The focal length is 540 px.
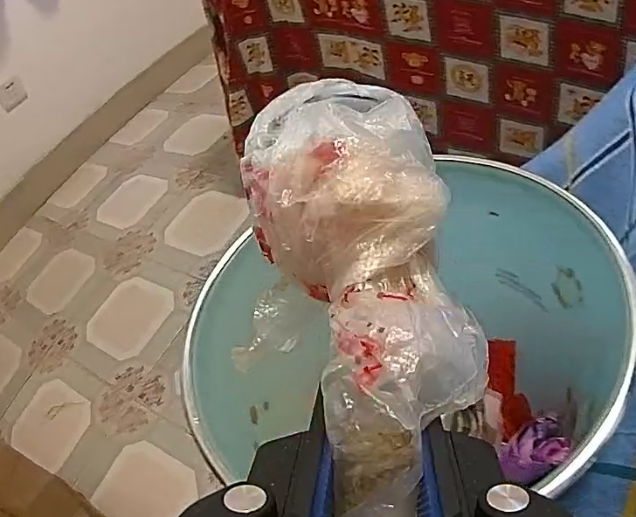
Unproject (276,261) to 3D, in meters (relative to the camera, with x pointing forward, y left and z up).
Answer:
(0.134, 0.010, -0.001)

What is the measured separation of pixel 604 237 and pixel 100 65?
175.3 centimetres

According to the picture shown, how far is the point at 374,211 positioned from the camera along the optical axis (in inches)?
4.92

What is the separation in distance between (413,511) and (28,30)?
1.711 metres

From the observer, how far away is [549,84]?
75.5cm

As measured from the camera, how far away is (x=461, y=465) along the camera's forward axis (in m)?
0.085

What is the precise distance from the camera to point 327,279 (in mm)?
126

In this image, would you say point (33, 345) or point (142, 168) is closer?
point (33, 345)

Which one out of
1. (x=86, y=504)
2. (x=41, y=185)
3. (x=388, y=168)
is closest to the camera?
(x=388, y=168)

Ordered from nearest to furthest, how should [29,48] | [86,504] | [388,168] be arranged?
[388,168] < [86,504] < [29,48]

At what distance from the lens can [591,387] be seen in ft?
0.865

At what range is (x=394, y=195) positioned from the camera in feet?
0.413

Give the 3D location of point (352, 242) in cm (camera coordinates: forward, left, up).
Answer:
(12.6, -0.8, 0.4)

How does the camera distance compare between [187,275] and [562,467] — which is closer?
[562,467]

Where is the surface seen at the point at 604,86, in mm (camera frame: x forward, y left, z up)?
(701, -425, 264)

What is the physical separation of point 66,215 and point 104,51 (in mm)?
573

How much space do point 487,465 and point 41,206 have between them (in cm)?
174.5

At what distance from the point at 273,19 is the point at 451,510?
1032mm

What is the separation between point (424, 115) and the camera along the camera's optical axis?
3.119 ft

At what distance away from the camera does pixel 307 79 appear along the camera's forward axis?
104.8 cm

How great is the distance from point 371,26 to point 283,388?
71.4 cm

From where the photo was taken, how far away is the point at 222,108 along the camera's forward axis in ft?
5.397
